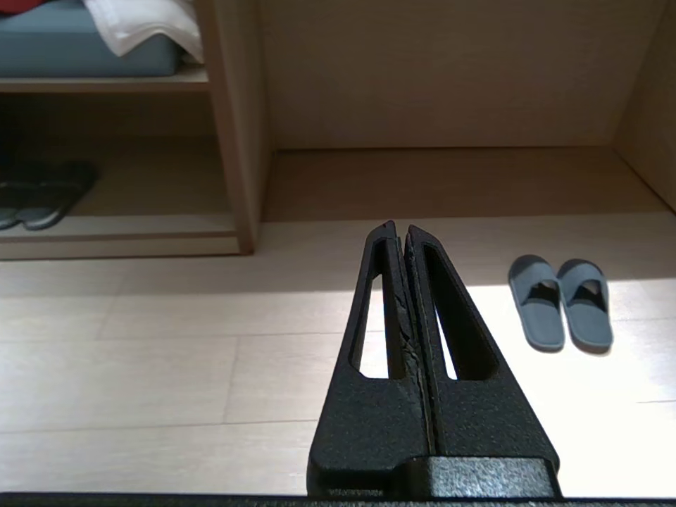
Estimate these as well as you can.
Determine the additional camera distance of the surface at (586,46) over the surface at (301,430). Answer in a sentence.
Compared with the surface at (301,430), the surface at (586,46) is farther from the lens by 53.0 cm.
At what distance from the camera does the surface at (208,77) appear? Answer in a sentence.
Looking through the camera, the surface at (208,77) is about 86.4 cm away.
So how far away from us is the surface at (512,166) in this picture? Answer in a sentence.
The distance from the camera to the surface at (512,166) is 143.3 cm.
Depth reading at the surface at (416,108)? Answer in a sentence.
Looking through the camera, the surface at (416,108) is about 143.8 cm away.
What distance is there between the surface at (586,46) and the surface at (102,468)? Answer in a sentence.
The surface at (586,46) and the surface at (102,468) are 158.9 cm apart.
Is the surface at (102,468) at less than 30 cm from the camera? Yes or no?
no
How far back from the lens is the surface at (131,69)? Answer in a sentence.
In camera coordinates, the surface at (131,69) has a depth of 87.3 cm.
